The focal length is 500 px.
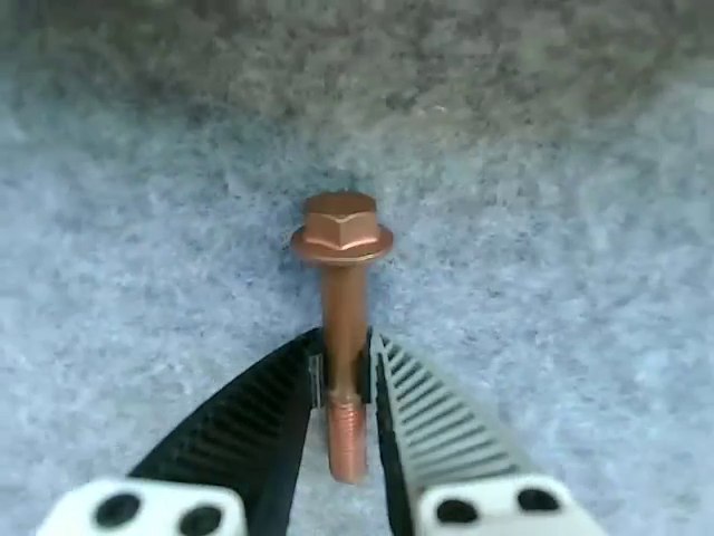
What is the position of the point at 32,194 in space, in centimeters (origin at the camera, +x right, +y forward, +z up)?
(-6.5, 10.2, 1.5)

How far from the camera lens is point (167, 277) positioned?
110 mm

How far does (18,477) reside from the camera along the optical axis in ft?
0.434

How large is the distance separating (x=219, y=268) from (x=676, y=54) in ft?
0.325

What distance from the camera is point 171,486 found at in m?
0.075

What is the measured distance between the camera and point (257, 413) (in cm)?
9.6

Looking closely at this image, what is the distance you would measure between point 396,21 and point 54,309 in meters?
0.095

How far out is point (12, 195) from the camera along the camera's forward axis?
0.334ft

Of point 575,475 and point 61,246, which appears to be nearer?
point 61,246

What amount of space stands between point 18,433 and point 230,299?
2.68 inches

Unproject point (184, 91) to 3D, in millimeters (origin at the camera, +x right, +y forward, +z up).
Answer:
(-32, 94, 33)

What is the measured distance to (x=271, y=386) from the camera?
4.03 inches

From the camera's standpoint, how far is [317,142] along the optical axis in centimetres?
9.9

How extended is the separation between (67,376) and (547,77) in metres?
0.124

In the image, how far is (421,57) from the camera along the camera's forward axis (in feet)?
0.305

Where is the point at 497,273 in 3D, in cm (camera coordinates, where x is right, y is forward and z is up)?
(3.1, 11.0, -0.1)

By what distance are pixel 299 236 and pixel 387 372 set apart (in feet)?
0.110

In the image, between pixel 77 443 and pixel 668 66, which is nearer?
pixel 668 66

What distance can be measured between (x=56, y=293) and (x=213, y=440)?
0.053 metres

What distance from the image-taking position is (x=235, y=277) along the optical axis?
0.110 m

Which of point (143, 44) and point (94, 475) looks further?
point (94, 475)
